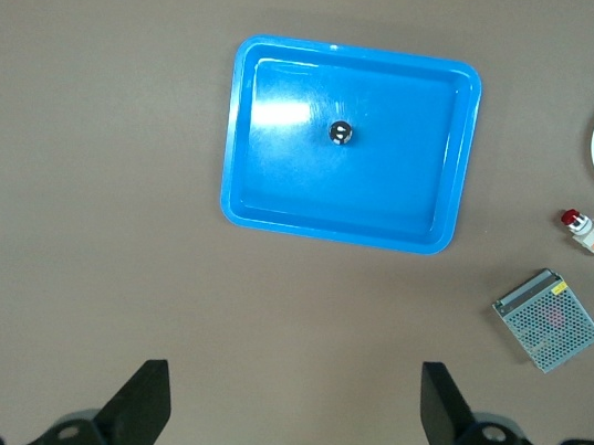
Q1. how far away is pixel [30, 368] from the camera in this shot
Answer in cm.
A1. About 72.7 centimetres.

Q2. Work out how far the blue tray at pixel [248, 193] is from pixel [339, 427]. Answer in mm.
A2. About 403 millimetres.

